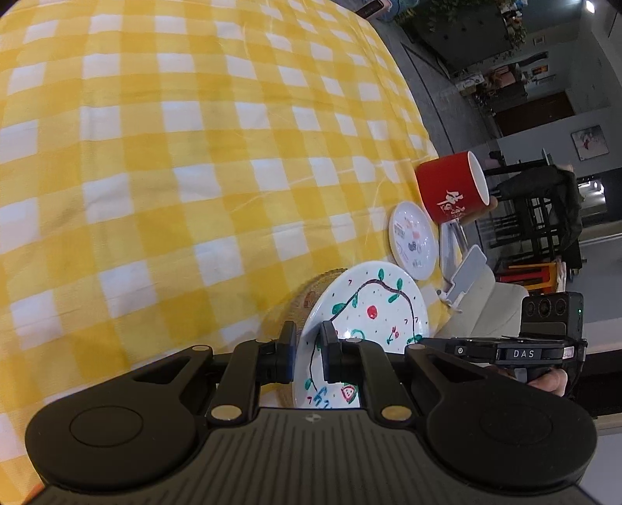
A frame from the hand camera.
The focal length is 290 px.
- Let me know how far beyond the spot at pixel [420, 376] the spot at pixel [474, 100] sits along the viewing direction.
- 3164 mm
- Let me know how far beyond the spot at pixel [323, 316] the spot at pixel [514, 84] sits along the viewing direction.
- 2895 mm
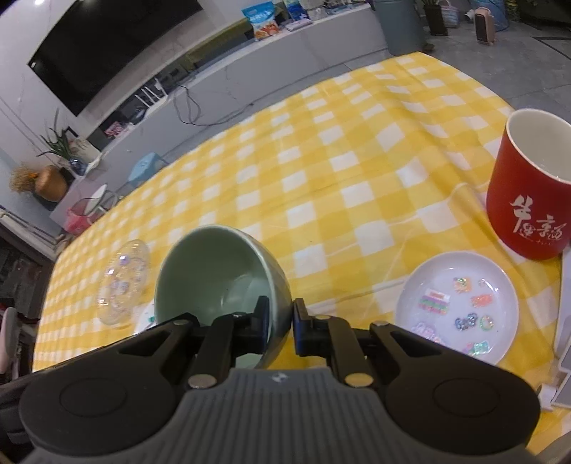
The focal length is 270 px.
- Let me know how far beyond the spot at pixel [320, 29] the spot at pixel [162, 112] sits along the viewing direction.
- 288 mm
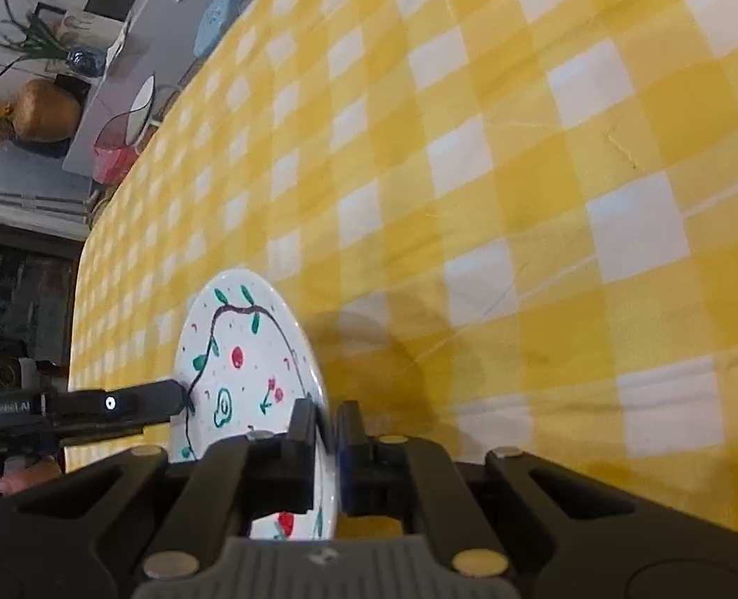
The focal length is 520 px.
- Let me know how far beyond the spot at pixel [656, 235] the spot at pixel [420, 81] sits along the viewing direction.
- 90 mm
